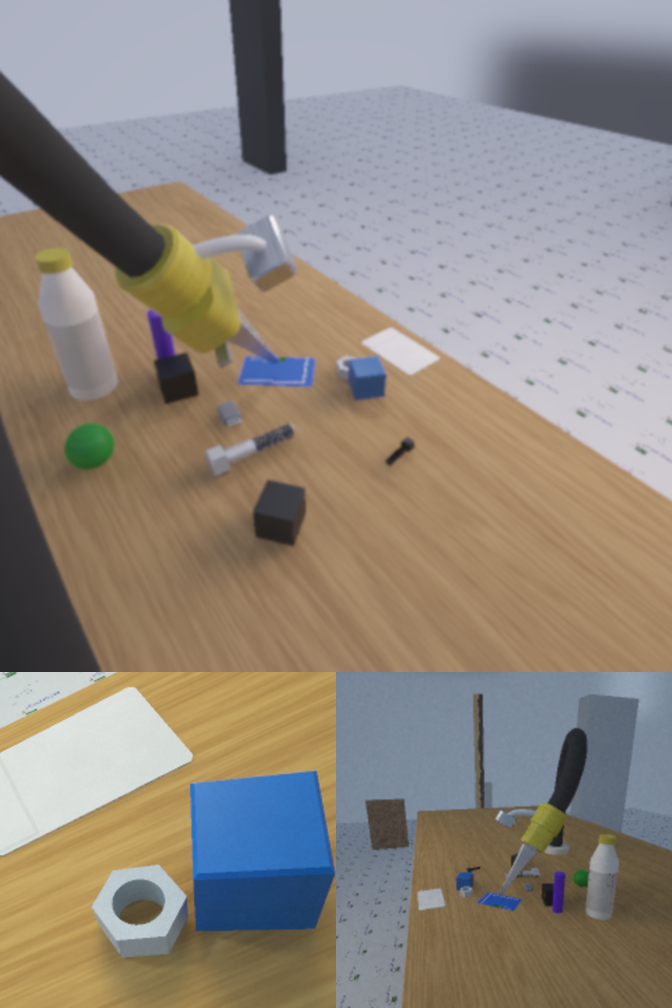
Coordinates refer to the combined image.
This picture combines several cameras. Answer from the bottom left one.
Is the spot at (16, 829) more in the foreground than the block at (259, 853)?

No

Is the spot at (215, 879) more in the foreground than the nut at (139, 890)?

Yes

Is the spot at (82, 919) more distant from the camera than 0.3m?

No

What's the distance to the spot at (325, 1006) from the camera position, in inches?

Around 6.4in

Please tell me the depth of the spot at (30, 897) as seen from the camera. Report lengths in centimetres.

Around 18.9cm

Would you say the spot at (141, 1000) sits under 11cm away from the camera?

No

